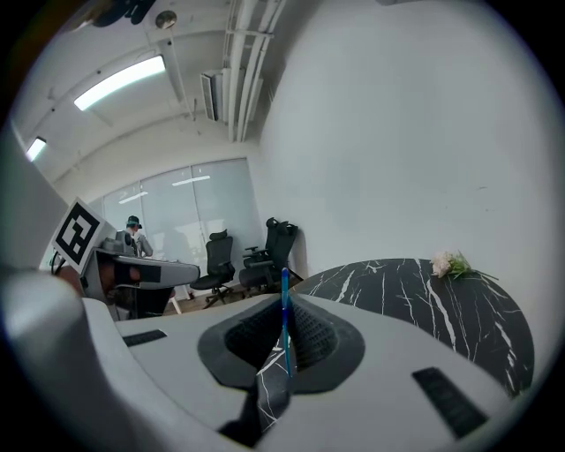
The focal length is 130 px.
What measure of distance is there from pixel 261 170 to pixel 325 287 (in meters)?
2.586

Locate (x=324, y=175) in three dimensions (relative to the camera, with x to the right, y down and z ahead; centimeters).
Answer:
(31.2, -42.2, 99.7)

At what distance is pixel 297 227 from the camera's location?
1.570 m

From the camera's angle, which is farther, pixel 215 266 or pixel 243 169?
pixel 243 169

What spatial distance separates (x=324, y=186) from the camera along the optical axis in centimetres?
103.2

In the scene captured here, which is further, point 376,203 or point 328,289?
point 376,203

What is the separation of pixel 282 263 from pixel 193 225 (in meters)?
1.778

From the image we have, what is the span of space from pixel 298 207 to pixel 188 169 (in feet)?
7.428

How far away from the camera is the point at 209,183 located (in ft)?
7.381

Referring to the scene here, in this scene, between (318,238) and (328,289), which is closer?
(328,289)

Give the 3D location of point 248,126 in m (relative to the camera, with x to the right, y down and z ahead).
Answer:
(-0.800, -2.227, 2.458)

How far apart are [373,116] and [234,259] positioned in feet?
8.759

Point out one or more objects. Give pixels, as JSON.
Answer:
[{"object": "star stick", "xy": [283, 287]}]

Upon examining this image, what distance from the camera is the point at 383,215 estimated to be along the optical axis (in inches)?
24.45

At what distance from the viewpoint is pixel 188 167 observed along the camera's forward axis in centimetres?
209.6

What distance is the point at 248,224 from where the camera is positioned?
8.248 ft

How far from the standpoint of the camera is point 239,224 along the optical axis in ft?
8.047

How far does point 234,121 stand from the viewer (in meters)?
1.907
